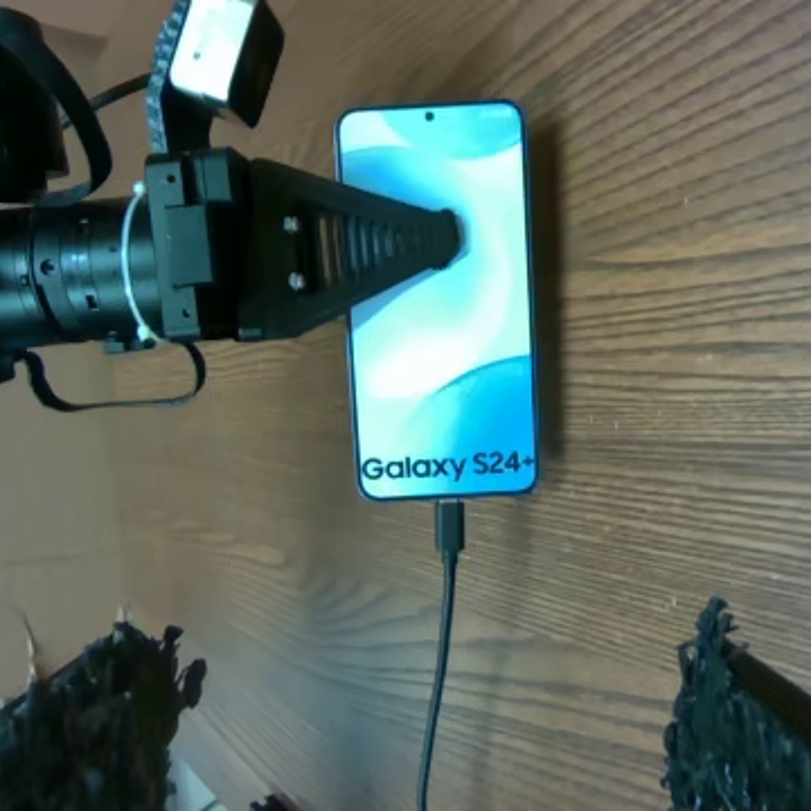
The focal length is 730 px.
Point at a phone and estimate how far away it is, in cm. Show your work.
Pixel: (438, 336)
Edges: (429, 106), (450, 495)
Span in pixels = √((450 - 429)² + (495 - 106)²) = 390 px
True span ≈ 15.6 cm
Depth = focal length × true span / span in pixels = 730 × 15.6 / 390 = 29.2 cm
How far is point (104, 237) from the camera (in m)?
0.27
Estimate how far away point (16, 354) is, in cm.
30.2
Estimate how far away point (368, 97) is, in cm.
42.2
